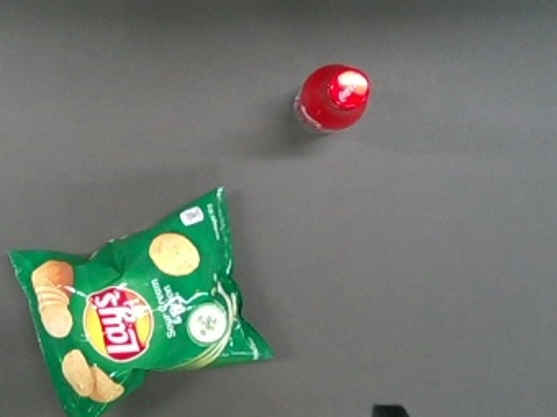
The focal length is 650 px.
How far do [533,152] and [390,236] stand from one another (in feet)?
0.499

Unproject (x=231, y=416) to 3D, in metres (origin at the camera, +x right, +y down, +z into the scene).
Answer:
(-0.045, 0.199, 0.624)

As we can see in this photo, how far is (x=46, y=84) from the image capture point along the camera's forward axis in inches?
22.68

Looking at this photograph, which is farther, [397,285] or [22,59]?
[397,285]

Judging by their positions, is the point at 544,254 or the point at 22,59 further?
the point at 544,254

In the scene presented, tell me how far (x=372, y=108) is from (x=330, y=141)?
0.049m

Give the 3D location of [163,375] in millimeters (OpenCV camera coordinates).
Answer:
(-110, 159, 613)

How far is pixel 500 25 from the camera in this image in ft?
2.016

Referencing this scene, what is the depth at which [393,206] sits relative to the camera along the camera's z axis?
0.620 m

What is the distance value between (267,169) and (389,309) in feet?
0.581

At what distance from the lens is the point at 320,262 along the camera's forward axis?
61.7cm

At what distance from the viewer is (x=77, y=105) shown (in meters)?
0.581

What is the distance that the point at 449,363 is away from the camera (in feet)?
2.106

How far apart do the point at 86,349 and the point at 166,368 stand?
0.070 m

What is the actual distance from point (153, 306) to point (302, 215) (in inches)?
6.57

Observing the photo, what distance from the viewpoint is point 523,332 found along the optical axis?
646 mm

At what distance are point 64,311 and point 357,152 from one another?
0.981 ft

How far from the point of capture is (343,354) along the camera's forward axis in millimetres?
629

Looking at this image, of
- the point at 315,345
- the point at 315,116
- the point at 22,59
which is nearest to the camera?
the point at 315,116

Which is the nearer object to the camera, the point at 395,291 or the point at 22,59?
the point at 22,59

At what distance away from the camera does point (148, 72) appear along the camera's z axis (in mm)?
585

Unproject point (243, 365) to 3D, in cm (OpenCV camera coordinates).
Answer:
(-3.4, 14.8, 61.6)

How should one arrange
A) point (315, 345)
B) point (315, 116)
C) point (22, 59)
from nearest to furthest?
point (315, 116) → point (22, 59) → point (315, 345)
